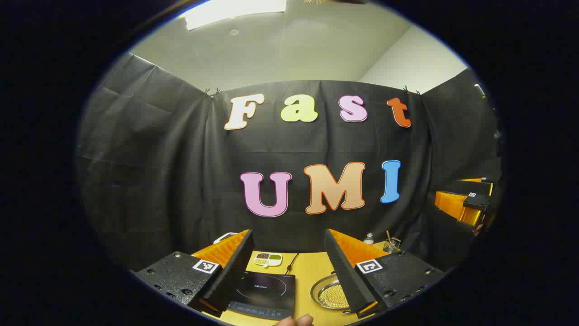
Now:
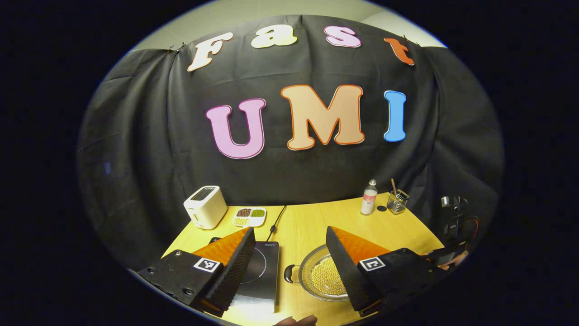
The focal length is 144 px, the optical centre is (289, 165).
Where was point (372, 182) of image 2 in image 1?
[369, 234]
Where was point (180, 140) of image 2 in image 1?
[212, 191]
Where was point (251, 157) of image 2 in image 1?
[275, 216]
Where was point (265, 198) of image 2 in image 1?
[282, 247]
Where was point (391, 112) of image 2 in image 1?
[387, 180]
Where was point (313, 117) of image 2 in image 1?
[326, 190]
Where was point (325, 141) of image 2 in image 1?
[334, 207]
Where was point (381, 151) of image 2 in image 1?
[378, 210]
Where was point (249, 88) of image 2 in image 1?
[278, 161]
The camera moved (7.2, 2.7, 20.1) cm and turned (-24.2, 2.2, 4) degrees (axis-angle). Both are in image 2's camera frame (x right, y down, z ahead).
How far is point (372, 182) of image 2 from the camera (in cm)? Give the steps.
Match in image 1: (369, 234)
Lens distortion: too large to triangulate
Estimated depth ≈ 53.1 cm
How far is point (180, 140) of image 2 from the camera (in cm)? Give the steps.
Match in image 1: (212, 191)
Lens distortion: too large to triangulate
Estimated depth ≈ 61.1 cm
